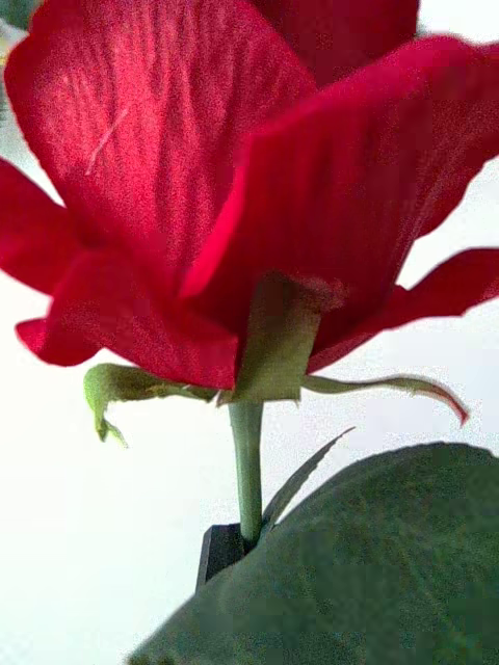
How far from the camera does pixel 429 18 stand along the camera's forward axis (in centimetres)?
17.9

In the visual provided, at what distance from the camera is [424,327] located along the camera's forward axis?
17.7 centimetres

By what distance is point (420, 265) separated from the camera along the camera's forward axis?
180 millimetres

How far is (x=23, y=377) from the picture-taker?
0.648ft

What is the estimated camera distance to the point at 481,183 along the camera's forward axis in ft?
0.58

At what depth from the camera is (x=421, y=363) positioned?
177mm

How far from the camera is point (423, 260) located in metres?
0.18

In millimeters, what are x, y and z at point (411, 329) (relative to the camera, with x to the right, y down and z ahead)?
(73, -2, 178)

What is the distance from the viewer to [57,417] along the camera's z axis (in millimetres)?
197
